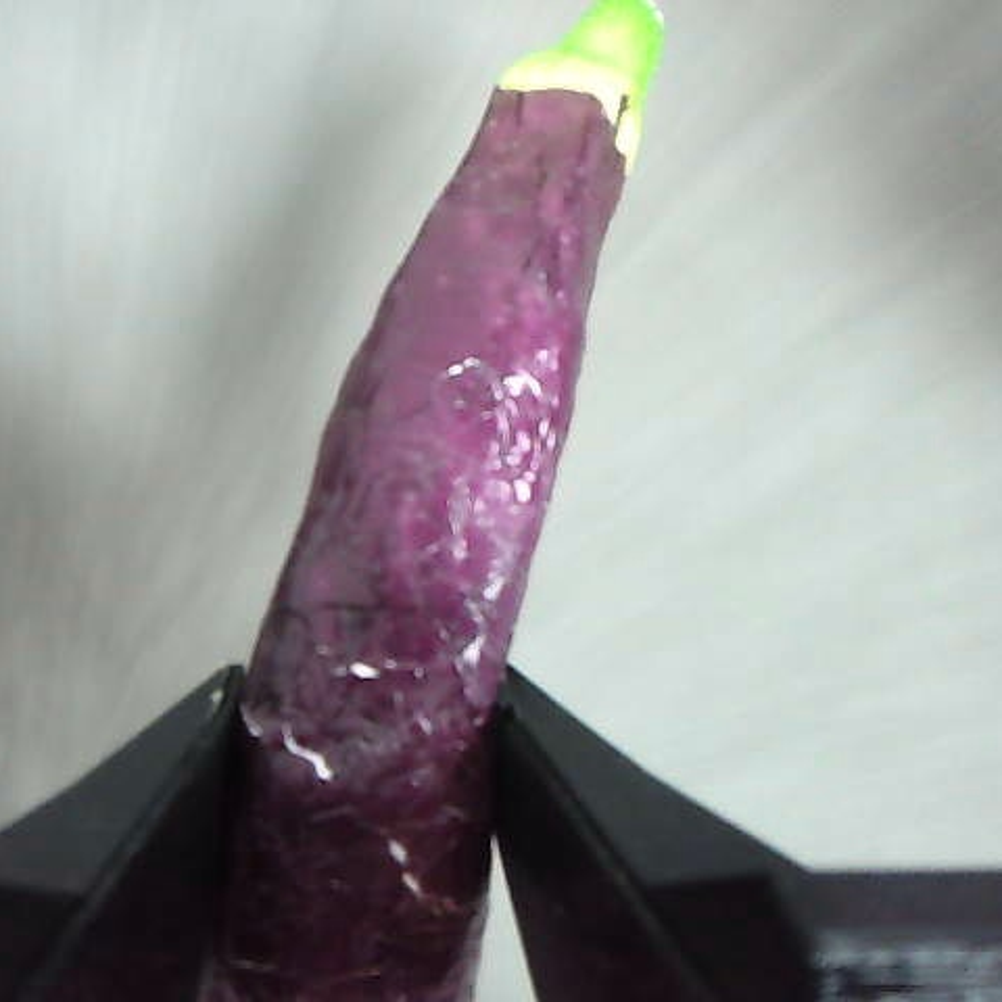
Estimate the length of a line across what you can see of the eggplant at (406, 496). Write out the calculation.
Real size ≈ 2.7 cm
Endpoints: (314, 478), (542, 523)
Size in pixels = √((542 - 314)² + (523 - 478)²) = 232 px
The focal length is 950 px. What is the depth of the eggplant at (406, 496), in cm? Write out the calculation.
Depth = focal length × real size / size in pixels = 950 × 2.7 / 232 = 11.1 cm
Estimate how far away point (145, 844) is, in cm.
8.6
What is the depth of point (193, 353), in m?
0.20
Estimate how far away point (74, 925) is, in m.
0.07
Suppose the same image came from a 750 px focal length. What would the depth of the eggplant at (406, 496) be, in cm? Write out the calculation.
Depth = focal length × real size / size in pixels = 750 × 2.7 / 232 = 8.7 cm
